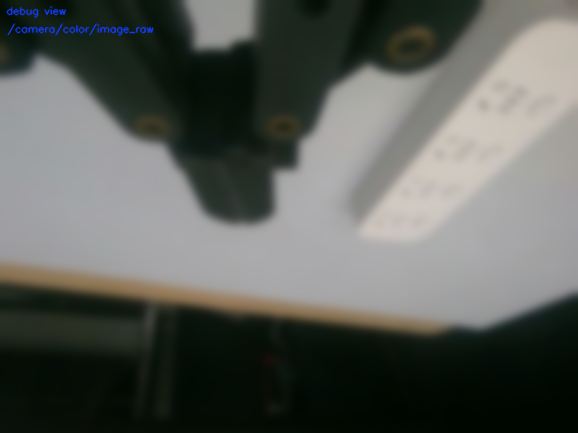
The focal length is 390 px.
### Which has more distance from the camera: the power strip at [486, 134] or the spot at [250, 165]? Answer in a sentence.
The power strip at [486, 134] is the farther one.

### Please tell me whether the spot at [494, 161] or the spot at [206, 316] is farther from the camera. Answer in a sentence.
That would be the spot at [206, 316].

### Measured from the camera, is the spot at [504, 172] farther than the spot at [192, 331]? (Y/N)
N

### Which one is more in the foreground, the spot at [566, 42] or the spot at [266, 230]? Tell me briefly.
The spot at [566, 42], by the look of it.

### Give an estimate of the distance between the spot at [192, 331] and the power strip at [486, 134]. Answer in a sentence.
That's roughly 213.8 cm.

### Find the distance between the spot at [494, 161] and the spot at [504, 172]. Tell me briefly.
Approximately 7.5 cm.

